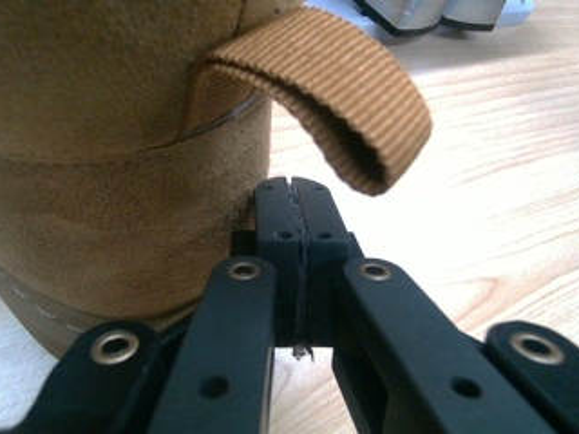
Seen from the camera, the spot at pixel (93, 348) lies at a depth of 58 mm.
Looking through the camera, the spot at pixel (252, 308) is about 66 mm away.
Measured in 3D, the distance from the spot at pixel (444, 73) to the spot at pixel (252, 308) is 278 mm.
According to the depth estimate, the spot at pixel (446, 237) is 206 mm from the camera.
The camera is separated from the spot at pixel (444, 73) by 289 mm.
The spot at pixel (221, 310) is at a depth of 65 mm.
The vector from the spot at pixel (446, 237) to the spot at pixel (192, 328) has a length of 173 mm.
